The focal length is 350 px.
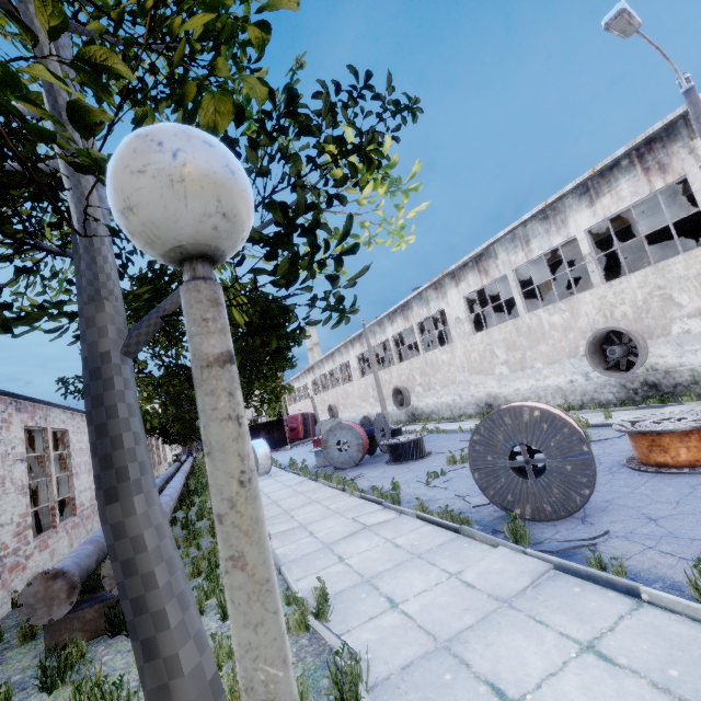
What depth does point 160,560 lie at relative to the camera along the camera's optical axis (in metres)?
2.07

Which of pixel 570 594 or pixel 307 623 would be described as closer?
pixel 570 594

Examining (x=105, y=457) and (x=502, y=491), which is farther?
(x=502, y=491)

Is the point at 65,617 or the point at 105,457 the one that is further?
the point at 65,617

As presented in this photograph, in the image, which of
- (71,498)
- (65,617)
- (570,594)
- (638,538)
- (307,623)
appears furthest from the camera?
(71,498)

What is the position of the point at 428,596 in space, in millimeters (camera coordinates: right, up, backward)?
(1075, -3376, -4812)

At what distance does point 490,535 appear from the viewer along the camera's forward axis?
245 inches

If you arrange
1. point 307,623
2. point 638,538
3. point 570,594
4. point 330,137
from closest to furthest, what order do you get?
1. point 330,137
2. point 570,594
3. point 307,623
4. point 638,538

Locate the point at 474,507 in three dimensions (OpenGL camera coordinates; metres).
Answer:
(2.67, -3.37, -7.52)

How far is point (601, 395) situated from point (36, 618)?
19.6m

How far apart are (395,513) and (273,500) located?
250 inches

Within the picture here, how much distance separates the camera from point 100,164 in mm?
1473

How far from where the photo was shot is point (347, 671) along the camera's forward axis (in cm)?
339

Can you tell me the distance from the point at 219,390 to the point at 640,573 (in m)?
5.84

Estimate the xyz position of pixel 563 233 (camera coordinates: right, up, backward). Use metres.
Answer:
(10.09, 5.52, -16.59)

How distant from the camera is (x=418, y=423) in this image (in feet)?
93.9

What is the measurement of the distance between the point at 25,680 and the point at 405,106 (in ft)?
29.8

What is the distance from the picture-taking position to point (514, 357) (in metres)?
20.1

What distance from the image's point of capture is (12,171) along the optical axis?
3.24 meters

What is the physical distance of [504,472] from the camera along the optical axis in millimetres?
6562

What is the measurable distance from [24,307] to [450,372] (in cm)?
2401

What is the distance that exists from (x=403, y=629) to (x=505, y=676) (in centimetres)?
131

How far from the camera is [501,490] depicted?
6590 mm
